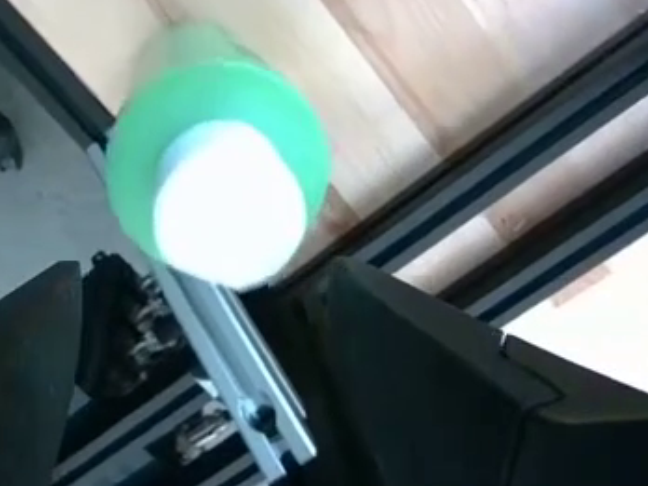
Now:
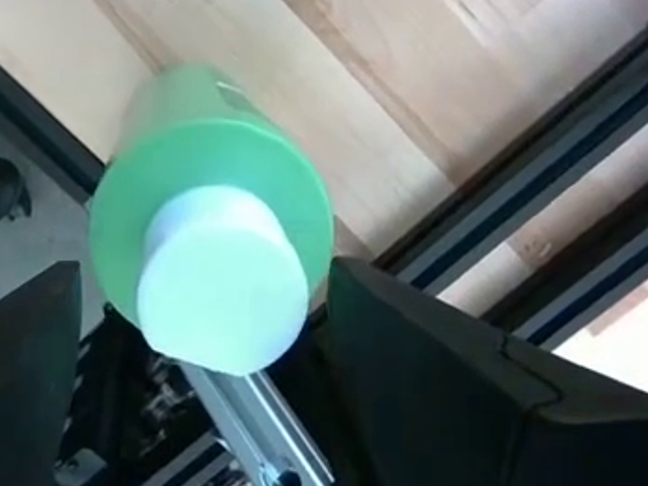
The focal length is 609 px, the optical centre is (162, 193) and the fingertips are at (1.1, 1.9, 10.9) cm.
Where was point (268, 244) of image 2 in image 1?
[274, 175]
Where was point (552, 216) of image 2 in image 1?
[527, 193]
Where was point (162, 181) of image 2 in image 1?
[179, 114]
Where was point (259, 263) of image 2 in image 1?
[265, 191]
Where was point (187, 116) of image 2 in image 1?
[205, 61]
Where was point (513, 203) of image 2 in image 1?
[491, 178]
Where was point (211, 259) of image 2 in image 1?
[222, 185]
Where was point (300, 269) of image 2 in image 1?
[302, 201]
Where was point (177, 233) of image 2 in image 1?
[192, 161]
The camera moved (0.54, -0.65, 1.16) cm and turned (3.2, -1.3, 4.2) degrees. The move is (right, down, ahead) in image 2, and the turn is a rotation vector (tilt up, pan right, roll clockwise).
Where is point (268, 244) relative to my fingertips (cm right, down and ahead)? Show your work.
In image 1: (274, 175)
Lens distortion: small
Corrected for the turn = (274, 175) rotated by (-3.2, 1.3, -4.2) degrees = (288, 200)
Shift in y = 200 - 244 = -44 px
Pixels from centre = 200 - 193 = 7 px
Depth = (focal length · move down - pixels from centre · move ahead) / shift = (609 · (-0.65) - 7 · 1.16) / (-44) = (-395.85 - 8.12) / (-44) = -403.97 / (-44) = 9.2 cm
Right of the camera = (x - centre x) · depth / focal length = (268 - 162) · 9.2 / 609 = 1.6 cm
Down from the camera = (y - centre y) · depth / focal length = (244 - 193) · 9.2 / 609 = 0.8 cm
Offset = (right, down, depth) - fingertips = (1.6, 0.8, 9.2) - (1.1, 1.9, 10.9) = (0.5, -1.1, -1.7) cm
Between the fingers? maybe
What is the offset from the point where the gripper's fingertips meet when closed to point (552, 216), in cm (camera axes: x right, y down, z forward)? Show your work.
In image 1: (527, 193)
Lens distortion: small
Corrected for the turn = (527, 193) rotated by (-3.2, 1.3, -4.2) degrees = (546, 200)
Shift in y = 200 - 216 = -16 px
Pixels from centre = 200 - 193 = 7 px
Depth = (focal length · move down - pixels from centre · move ahead) / shift = (609 · (-0.65) - 7 · 1.16) / (-16) = (-395.85 - 8.12) / (-16) = -403.97 / (-16) = 25.2 cm
Right of the camera ≈ 16.3 cm
Down from the camera ≈ 1.0 cm
Offset = (right, down, depth) - fingertips = (16.3, 1.0, 25.2) - (1.1, 1.9, 10.9) = (15.2, -0.9, 14.3) cm
Between the fingers? no
